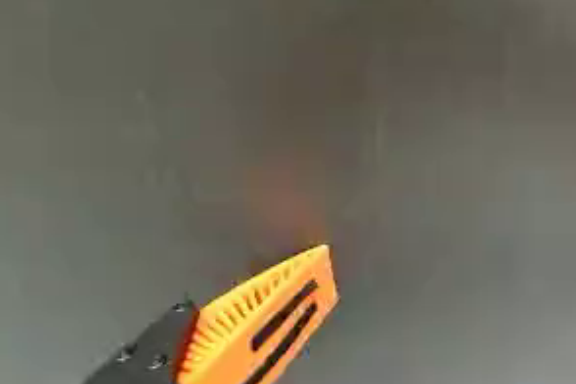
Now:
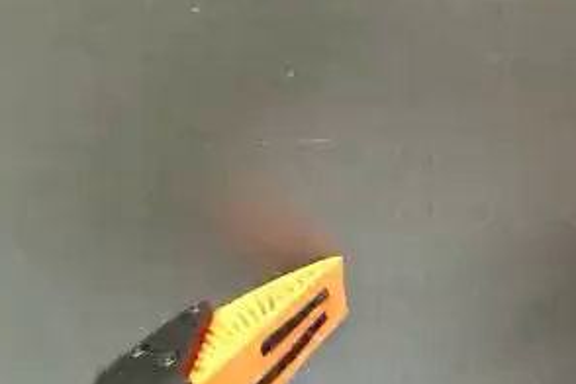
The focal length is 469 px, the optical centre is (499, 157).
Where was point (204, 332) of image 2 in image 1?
moved
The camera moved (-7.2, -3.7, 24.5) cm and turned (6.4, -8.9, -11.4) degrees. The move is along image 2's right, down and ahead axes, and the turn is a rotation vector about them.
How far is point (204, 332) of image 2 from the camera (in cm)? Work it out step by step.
In image 1: it moved, so can't triangulate
Depth by eye ≈ 12.6 cm
